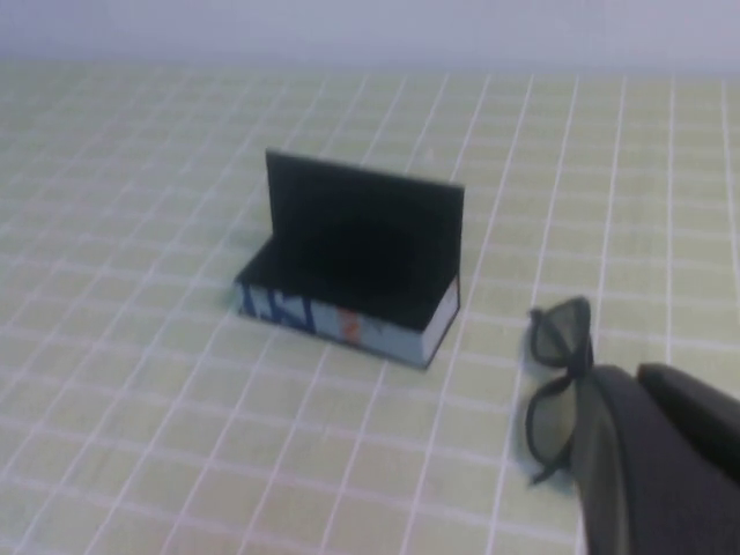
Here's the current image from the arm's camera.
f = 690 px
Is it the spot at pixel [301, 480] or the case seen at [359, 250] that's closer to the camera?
The spot at pixel [301, 480].
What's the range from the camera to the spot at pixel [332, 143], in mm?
Around 703 mm.
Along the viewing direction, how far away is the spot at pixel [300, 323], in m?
Around 0.529 m.
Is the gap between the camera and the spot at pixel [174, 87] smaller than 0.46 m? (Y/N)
N.
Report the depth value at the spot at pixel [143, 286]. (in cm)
Around 57.8 cm.
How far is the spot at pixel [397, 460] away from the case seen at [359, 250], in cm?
Around 16.4 cm.
